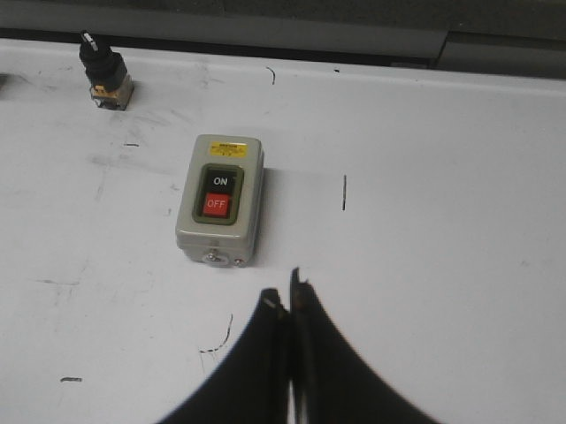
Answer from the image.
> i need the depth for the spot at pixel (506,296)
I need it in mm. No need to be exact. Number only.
344
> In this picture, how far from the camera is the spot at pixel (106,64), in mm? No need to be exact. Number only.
399
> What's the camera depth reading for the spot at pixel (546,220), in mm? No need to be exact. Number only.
379
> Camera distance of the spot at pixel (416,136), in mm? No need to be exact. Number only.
426
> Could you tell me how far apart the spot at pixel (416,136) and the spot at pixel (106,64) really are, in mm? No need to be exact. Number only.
297
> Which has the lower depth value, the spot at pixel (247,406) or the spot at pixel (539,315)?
spot at pixel (247,406)
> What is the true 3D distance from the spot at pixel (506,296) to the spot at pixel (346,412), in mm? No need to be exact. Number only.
330
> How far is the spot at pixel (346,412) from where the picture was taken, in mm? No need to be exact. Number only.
62
